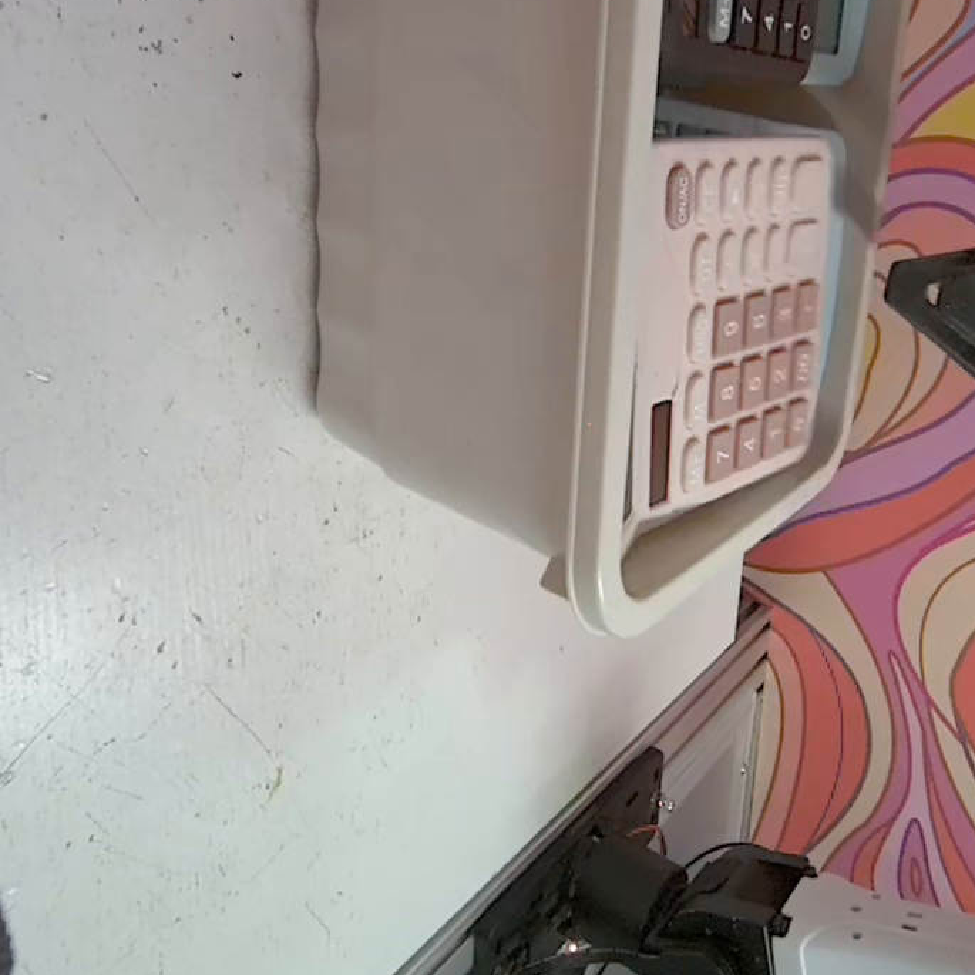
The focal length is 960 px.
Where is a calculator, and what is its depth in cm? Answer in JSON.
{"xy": [740, 195], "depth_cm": 32.2}
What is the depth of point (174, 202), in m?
0.294
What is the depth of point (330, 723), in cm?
39.9
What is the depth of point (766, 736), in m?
0.865
